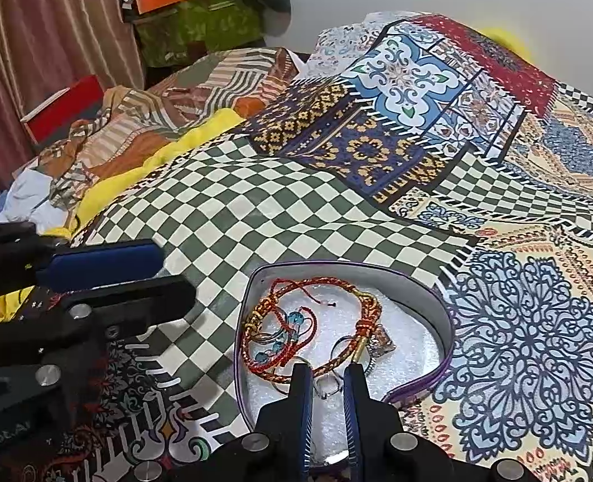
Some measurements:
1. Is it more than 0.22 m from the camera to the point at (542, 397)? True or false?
false
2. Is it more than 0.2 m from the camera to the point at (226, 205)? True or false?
true
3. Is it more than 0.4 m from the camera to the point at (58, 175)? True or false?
true
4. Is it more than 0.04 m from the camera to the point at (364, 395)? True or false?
true
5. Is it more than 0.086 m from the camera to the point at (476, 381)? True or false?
true
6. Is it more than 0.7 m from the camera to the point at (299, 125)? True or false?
false
